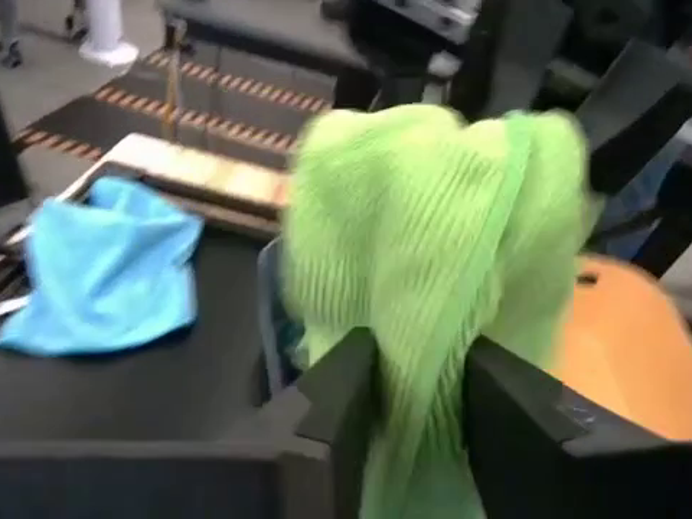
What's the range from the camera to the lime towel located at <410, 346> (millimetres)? 90
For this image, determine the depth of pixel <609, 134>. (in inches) 5.4
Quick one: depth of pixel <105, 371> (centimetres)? 46.6
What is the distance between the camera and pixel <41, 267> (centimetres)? 50.3
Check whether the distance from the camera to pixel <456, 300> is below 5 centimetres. no
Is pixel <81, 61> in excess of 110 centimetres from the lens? yes
